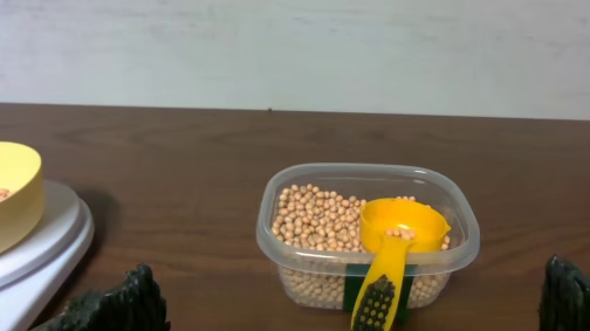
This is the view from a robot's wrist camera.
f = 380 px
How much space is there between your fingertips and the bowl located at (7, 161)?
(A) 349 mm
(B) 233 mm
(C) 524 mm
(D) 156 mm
A

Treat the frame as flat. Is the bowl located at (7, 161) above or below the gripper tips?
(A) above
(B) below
A

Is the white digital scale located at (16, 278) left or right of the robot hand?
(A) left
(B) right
A

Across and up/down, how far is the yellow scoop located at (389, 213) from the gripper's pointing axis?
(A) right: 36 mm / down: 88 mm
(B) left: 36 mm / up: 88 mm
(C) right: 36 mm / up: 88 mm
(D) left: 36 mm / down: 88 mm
A

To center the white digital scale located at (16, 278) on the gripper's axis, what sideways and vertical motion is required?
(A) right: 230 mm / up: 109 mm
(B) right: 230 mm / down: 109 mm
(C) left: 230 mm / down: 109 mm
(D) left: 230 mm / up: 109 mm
C

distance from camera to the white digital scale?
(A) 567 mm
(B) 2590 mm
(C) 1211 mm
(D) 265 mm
D

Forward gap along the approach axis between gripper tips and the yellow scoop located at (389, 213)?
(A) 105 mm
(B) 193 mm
B

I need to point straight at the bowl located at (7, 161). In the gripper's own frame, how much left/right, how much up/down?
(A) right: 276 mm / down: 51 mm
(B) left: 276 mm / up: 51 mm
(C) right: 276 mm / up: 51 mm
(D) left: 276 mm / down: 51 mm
D

